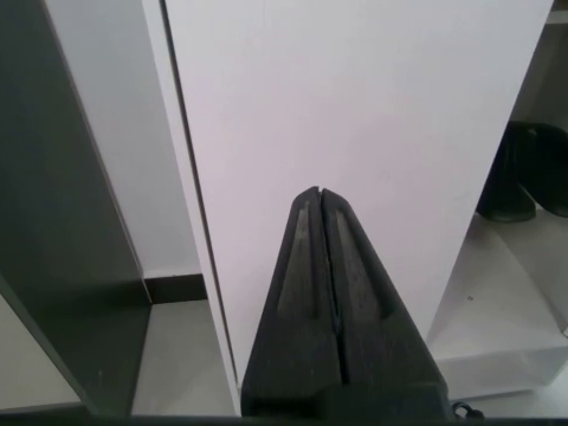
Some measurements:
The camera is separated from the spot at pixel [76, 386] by 45.6 cm.
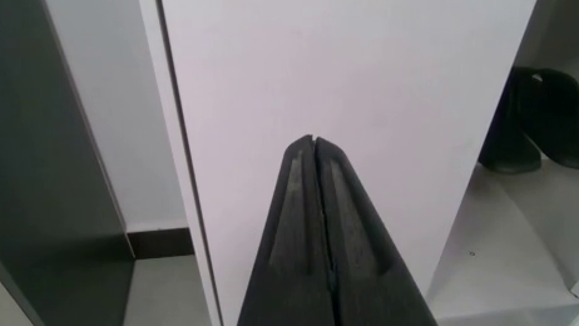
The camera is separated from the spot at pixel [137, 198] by 68.1 cm.
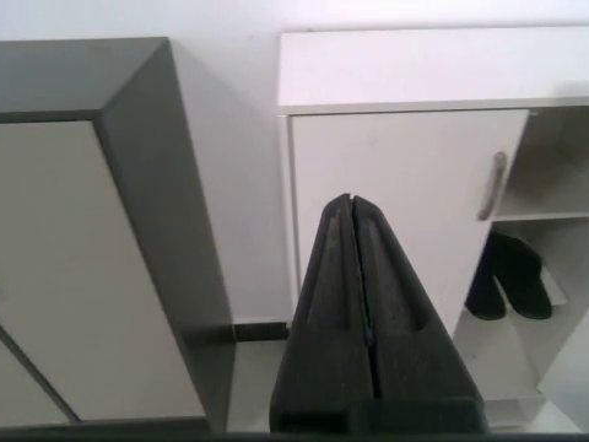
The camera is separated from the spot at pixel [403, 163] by 41.6 cm.
